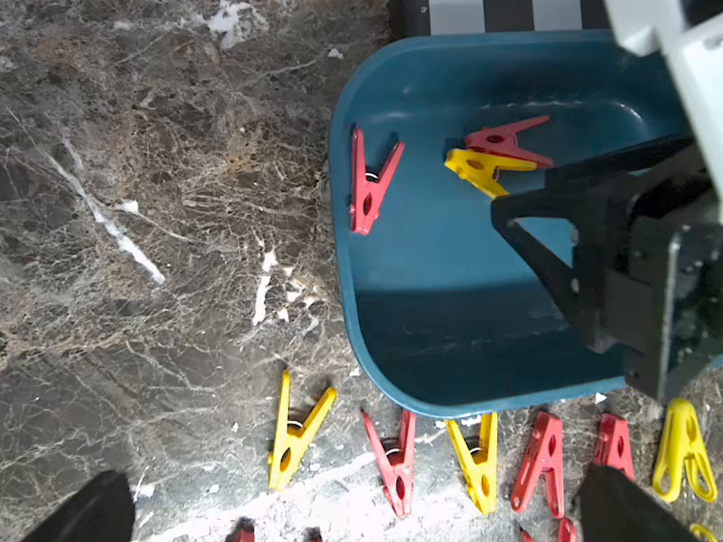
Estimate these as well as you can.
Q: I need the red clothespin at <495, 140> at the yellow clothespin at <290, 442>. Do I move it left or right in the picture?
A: left
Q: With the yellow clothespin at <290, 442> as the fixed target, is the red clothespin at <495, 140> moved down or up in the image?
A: down
